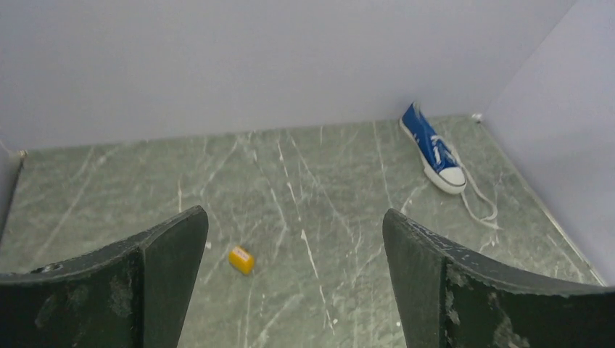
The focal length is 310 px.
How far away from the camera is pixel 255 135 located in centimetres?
74.0

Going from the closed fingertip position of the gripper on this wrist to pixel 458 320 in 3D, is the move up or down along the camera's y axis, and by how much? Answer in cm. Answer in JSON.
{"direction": "down", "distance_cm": 1.8}

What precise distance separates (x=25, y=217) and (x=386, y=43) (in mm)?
754

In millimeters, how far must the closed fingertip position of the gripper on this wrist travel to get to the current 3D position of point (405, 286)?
60

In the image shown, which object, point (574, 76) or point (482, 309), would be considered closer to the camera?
point (482, 309)

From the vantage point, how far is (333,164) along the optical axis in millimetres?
728

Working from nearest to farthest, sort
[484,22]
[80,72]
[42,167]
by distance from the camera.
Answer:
[80,72]
[42,167]
[484,22]

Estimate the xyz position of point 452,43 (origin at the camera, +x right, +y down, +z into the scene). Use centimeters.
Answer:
(32.8, -29.8, 70.0)

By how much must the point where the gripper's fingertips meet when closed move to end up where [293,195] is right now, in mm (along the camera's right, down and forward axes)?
(-22, 23, 512)

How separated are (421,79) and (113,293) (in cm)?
80.8

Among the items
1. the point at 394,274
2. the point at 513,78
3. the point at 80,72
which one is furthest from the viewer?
the point at 513,78

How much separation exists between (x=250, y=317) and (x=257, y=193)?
0.790 ft

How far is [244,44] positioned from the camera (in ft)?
1.87

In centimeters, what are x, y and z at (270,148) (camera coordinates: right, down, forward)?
(-8.4, -6.4, 72.6)

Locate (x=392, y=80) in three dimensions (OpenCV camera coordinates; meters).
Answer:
(0.205, -0.227, 0.745)

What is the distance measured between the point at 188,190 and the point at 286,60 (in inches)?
12.75

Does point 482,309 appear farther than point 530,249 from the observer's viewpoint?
No

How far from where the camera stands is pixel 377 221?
66.0 cm

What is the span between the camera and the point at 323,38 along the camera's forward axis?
60.4cm

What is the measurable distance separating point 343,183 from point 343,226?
106 millimetres

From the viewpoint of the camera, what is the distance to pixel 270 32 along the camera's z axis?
564 mm

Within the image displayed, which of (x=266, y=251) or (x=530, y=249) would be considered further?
(x=530, y=249)

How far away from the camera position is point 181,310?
11.9cm

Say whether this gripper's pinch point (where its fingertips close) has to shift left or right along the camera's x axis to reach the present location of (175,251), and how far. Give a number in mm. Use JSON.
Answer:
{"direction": "left", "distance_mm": 41}

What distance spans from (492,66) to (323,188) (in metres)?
0.55

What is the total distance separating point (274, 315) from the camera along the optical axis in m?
0.52

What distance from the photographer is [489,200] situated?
2.445 feet
